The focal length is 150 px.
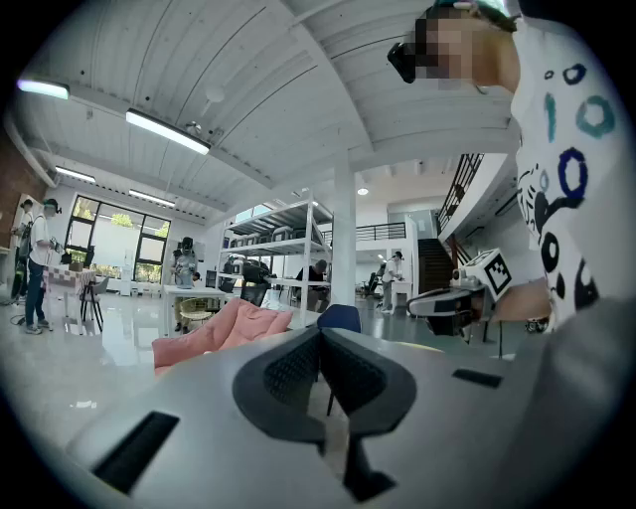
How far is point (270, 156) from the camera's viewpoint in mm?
2093

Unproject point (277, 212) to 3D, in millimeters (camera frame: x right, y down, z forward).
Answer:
(-473, -517, 1780)

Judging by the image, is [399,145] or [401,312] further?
[401,312]

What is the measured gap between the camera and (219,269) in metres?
2.384

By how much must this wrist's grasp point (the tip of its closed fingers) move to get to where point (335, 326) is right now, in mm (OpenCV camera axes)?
(170, 618, 1190)

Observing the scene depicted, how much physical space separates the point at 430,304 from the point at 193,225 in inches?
231.54

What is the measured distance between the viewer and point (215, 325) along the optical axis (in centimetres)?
89.6

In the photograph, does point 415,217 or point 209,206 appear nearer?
point 209,206

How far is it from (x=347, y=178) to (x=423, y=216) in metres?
6.771

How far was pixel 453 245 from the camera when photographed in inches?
155.12

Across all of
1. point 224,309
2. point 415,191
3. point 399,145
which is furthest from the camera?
point 415,191

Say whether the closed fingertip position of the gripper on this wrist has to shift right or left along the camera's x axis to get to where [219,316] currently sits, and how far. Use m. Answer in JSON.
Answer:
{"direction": "left", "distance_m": 0.724}

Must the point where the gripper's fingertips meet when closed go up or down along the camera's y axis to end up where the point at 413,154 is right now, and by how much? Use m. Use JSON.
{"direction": "up", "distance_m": 1.323}

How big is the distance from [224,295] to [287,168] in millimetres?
2340

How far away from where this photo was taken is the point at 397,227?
6.738m

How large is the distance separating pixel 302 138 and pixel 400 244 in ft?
20.375

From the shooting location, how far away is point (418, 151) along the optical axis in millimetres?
1437

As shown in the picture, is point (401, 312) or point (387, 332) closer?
point (387, 332)

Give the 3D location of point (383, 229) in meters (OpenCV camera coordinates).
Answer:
(3.328, -1.243, 7.033)

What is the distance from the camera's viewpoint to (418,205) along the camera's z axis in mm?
6450

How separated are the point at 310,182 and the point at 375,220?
5.837 m

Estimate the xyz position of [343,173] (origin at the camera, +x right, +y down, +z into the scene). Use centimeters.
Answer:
(36.9, -109.5, 187.1)

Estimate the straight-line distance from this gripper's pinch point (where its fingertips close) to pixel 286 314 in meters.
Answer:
0.800

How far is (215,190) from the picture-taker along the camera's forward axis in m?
2.976

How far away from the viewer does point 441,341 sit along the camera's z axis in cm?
146.3

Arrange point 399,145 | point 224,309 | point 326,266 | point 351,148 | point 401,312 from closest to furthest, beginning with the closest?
point 224,309, point 399,145, point 351,148, point 326,266, point 401,312

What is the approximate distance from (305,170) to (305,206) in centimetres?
114.0
